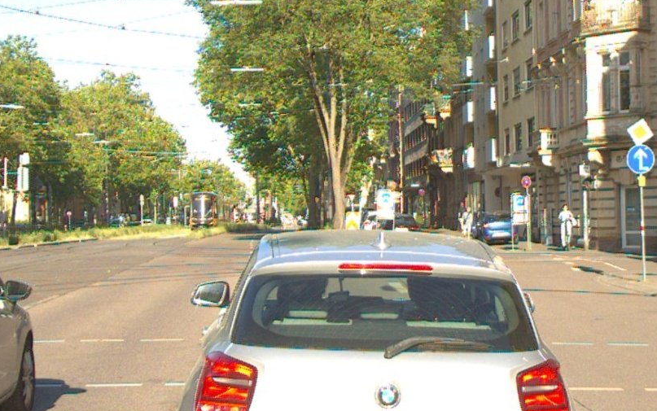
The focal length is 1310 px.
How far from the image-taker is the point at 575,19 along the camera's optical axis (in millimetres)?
52273

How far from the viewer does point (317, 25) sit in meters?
61.6

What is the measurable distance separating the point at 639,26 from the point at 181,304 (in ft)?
99.2

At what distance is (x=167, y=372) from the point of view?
490 inches

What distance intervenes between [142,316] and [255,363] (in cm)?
1392

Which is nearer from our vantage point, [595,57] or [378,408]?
[378,408]

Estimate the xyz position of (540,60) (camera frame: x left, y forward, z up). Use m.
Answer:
(-9.91, 61.24, 6.46)

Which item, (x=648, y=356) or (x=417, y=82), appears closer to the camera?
(x=648, y=356)

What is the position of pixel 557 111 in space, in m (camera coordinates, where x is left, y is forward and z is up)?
(-10.17, 58.36, 3.98)

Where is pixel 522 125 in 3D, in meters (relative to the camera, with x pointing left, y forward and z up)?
(-9.82, 66.57, 3.87)

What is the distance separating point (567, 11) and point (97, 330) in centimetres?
4229

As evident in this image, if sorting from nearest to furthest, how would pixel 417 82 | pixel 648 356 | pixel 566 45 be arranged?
pixel 648 356 < pixel 566 45 < pixel 417 82

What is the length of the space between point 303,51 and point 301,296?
2508 inches

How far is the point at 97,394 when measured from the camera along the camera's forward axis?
36.0 ft

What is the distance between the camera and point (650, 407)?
1050 cm

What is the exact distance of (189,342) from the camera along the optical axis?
15.0 meters

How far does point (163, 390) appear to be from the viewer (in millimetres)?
11114

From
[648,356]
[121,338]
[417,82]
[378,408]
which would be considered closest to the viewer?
[378,408]

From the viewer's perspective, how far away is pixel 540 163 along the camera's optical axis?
58.8 metres

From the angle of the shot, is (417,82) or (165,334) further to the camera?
(417,82)

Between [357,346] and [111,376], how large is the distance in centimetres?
742

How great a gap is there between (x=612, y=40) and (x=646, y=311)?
28.8 meters

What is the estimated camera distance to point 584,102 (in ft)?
172
